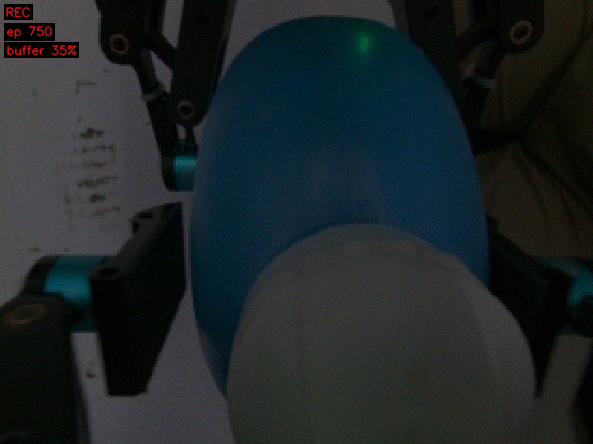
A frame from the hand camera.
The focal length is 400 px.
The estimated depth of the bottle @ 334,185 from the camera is 0.068 meters.
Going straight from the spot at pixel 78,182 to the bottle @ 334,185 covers 0.260 meters.
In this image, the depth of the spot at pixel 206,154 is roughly 0.077 meters.
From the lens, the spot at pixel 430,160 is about 0.074 meters away.
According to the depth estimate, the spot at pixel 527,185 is 0.431 meters from the camera.
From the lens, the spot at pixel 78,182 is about 0.272 meters away.
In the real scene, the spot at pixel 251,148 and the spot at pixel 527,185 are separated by 0.436 meters, point to point.
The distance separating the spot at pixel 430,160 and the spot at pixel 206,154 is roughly 0.042 meters.
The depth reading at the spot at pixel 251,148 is 0.072 meters.
